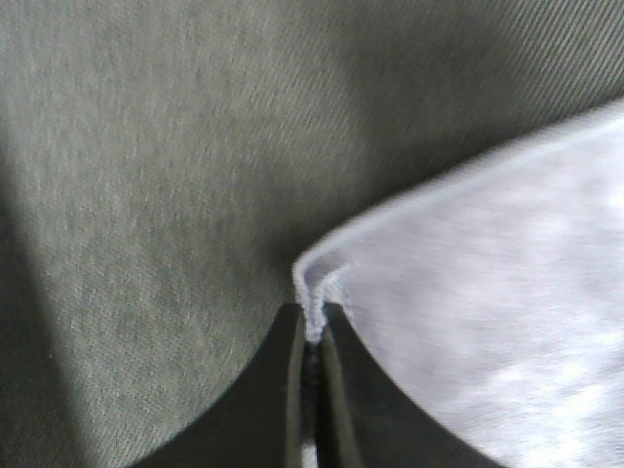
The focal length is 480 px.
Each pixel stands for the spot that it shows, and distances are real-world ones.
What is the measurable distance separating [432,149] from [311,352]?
8.6 cm

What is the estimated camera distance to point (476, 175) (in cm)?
15.9

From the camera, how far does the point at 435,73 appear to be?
6.26 inches

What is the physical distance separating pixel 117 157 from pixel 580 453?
0.188 metres

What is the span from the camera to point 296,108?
0.536 ft

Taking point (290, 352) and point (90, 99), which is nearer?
point (290, 352)

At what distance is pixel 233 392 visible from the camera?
0.078 m

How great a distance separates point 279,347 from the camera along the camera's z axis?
0.093 meters

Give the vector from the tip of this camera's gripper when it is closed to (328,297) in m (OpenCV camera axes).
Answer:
(0.006, -0.003, 0.041)

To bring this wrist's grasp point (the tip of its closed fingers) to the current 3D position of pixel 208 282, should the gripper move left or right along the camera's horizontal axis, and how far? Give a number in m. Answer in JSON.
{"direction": "left", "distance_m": 0.036}

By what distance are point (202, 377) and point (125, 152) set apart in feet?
0.278

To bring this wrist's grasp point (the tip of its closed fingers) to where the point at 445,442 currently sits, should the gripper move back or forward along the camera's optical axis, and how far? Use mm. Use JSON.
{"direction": "back", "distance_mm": 56}

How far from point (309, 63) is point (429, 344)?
10.3 cm

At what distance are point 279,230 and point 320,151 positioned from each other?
31 mm

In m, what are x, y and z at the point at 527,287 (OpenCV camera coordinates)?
(0.072, 0.025, 0.160)

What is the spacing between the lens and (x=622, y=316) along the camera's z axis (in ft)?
0.518

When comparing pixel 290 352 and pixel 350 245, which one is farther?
pixel 350 245

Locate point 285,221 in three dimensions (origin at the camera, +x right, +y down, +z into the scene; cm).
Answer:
(-0.9, 0.3, 16.7)

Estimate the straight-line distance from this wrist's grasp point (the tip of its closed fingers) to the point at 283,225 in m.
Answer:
0.055

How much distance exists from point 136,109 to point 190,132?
2.0 cm

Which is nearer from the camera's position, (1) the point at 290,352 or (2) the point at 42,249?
(1) the point at 290,352

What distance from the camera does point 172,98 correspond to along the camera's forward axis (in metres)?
0.167

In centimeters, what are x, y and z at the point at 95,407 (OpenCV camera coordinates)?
(-7.9, 7.1, 17.8)

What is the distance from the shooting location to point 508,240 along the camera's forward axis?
0.160 m

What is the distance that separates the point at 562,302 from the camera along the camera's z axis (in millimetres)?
160
